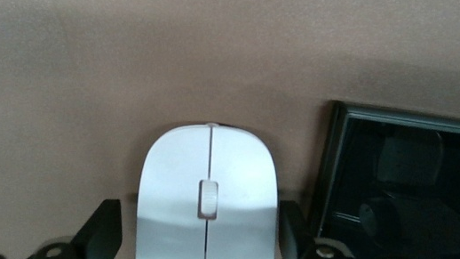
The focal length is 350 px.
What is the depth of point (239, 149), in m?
0.14
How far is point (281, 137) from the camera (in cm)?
15.0
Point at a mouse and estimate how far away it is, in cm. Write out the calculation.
Pixel: (207, 196)
Opposite edges: (137, 215), (276, 215)
Apparent size = 276 − 137 = 139 px
Physical size ≈ 5.5 cm
Depth = focal length × physical size ÷ apparent size = 350 × 5.5 ÷ 139 = 13.8 cm
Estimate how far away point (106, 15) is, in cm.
14.0
